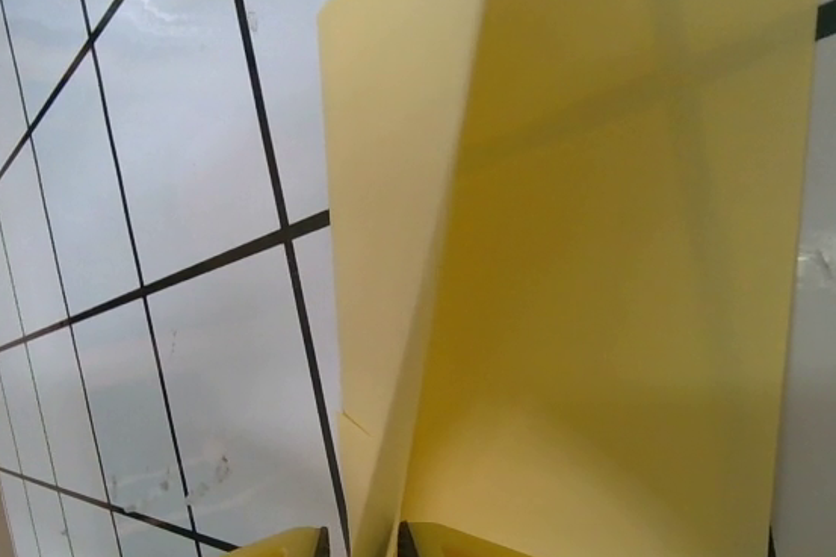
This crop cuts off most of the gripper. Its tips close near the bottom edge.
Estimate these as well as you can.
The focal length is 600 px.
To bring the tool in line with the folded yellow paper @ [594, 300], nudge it right.
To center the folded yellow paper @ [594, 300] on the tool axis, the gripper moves 3.9 cm to the right and 3.3 cm up.
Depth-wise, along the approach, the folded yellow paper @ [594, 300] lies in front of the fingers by 2.4 cm.
